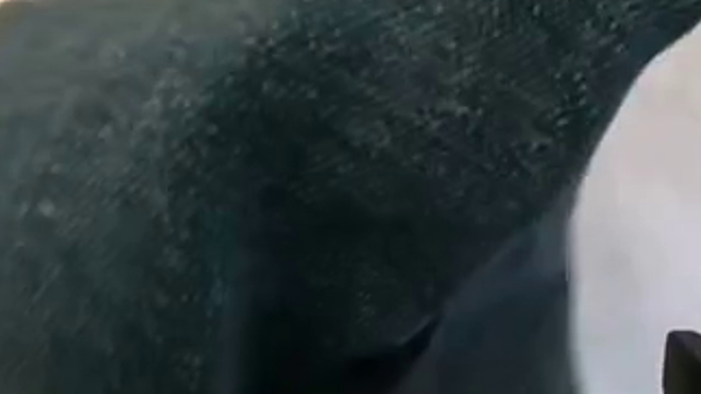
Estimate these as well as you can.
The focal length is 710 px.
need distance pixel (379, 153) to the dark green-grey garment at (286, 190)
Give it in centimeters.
Around 1.3 centimeters.
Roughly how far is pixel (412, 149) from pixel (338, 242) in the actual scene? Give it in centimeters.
They're about 1.5 centimeters apart.
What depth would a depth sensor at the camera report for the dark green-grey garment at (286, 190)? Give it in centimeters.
Around 9.1 centimeters.
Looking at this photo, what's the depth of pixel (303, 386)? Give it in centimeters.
Looks like 9.6 centimeters.
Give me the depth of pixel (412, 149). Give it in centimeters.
It's about 8.8 centimeters away.
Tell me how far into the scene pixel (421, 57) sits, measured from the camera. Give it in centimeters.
Pixel (421, 57) sits about 8.7 centimeters away.
